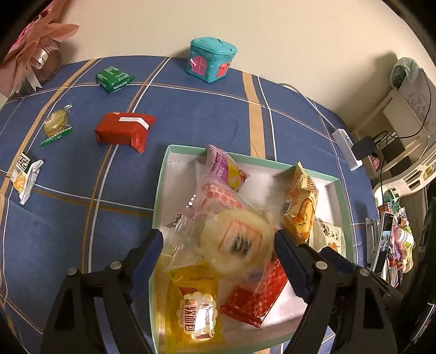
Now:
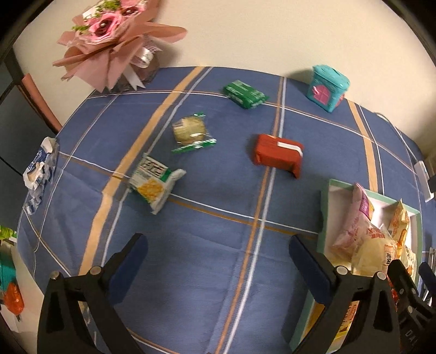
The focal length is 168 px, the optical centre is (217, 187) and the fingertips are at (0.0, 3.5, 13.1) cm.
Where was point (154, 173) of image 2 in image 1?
[23, 167]
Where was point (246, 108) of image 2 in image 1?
[110, 92]
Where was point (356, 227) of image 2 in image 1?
[203, 198]
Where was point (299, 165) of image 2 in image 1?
[141, 137]
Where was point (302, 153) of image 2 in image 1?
[147, 125]
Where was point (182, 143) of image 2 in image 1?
[47, 136]
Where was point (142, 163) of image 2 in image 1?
[18, 160]
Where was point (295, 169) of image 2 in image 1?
[134, 142]
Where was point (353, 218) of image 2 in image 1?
[200, 187]
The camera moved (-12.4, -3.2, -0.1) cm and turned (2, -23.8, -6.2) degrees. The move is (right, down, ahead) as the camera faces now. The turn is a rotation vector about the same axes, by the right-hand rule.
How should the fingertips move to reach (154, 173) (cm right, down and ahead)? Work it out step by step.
In image 1: (23, 167)
Lens distortion: too large to triangulate
Depth by eye ~ 21.6 cm
Right of the camera ~ -8.5 cm
Down from the camera ~ -1.8 cm
Offset = (right, down, depth) - fingertips = (-8.5, -1.8, 21.6) - (0.0, 3.5, 13.1) = (-8.5, -5.3, 8.5) cm
Is that point where the fingertips would close? no
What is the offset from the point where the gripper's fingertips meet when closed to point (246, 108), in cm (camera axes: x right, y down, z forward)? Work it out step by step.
In image 1: (110, 92)
Lens distortion: too large to triangulate
Depth by eye ~ 28.5 cm
Right of the camera ~ 5.5 cm
Down from the camera ~ -14.6 cm
Offset = (right, down, depth) - fingertips = (5.5, -14.6, 28.5) - (0.0, 3.5, 13.1) = (5.5, -18.1, 15.4) cm
Is that point where the fingertips would close? no
